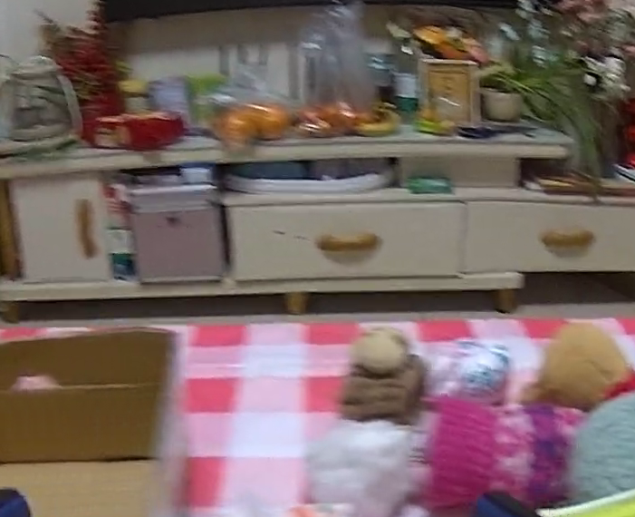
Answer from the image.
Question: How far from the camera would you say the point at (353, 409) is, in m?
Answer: 0.436 m

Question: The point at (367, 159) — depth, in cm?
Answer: 148.7 cm

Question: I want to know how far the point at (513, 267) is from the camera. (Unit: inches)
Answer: 59.3 in

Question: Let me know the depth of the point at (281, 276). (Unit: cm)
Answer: 148.9 cm

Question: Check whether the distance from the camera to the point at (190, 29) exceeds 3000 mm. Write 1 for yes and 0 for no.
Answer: 0

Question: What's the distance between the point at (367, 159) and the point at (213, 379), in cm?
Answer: 102.4 cm

